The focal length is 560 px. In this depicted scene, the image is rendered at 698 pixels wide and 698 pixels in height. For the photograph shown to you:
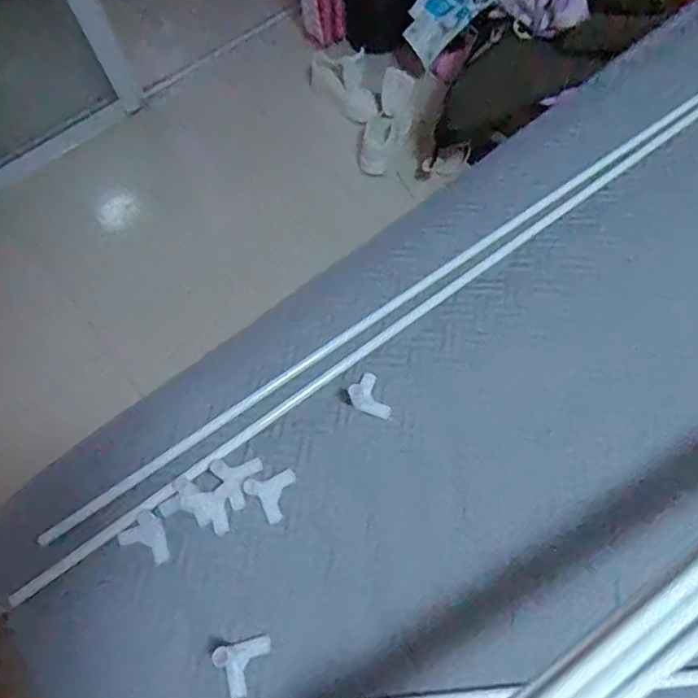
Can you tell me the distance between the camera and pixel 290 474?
2.402 feet

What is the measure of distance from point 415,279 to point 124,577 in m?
0.56

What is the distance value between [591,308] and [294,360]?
1.446ft

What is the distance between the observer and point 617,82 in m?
1.01

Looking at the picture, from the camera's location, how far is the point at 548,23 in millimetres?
1283

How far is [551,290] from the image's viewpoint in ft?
2.74

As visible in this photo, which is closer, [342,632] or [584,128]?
[342,632]

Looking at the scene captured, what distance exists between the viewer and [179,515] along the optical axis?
0.71 m

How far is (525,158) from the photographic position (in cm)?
94.2

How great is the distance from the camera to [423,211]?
0.92 m

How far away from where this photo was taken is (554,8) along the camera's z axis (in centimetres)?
125.2

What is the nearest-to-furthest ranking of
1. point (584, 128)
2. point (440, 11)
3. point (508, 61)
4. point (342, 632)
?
1. point (342, 632)
2. point (584, 128)
3. point (508, 61)
4. point (440, 11)

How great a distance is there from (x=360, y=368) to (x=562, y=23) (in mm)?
1011

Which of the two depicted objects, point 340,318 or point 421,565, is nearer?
point 421,565

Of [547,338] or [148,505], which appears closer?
[148,505]

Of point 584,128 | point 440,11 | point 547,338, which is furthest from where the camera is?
point 440,11

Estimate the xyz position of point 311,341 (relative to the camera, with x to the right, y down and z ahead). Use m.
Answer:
(-0.053, -0.011, 0.807)

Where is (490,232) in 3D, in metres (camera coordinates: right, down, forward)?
(0.220, -0.181, 0.873)

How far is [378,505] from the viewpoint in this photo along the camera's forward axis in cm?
72.7

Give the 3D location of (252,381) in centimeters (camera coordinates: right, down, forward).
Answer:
(-13.6, 4.7, 78.8)

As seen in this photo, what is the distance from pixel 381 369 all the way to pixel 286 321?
16.3 centimetres

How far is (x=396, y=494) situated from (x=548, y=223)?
48.6 cm

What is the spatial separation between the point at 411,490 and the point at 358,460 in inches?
3.18
